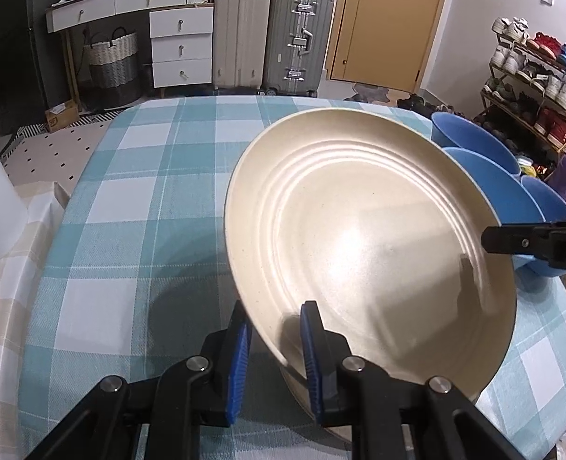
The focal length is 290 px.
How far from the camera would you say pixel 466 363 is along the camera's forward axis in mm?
137

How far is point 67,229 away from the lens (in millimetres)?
300

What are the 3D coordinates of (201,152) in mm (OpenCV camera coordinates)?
(-132, -125, 438)

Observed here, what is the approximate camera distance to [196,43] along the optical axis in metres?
1.519

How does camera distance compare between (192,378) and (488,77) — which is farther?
(488,77)

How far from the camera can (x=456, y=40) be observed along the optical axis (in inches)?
78.80

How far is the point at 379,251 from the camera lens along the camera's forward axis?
0.589ft

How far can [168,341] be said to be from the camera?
0.234 metres

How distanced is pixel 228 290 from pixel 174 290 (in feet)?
0.183

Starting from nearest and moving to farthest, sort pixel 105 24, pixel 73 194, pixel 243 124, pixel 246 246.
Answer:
pixel 246 246, pixel 73 194, pixel 243 124, pixel 105 24

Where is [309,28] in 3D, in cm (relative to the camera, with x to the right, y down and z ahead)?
(18.7, -135.4, 156.6)

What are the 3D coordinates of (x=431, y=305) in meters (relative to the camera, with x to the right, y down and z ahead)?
(0.099, 0.050, 0.168)

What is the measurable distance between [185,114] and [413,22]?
2.808 metres

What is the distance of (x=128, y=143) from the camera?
44.2 centimetres

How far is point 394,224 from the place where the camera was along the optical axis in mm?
189

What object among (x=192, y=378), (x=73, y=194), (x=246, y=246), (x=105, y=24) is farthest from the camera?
(x=105, y=24)

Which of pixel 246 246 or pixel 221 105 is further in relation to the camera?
pixel 221 105

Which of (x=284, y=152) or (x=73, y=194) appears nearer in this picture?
(x=284, y=152)

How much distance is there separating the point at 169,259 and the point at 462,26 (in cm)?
321.9

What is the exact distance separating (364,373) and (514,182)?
429 millimetres

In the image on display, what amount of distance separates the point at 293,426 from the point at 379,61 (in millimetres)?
3031

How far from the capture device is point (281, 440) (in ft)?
0.619

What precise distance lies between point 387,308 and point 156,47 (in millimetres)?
2021
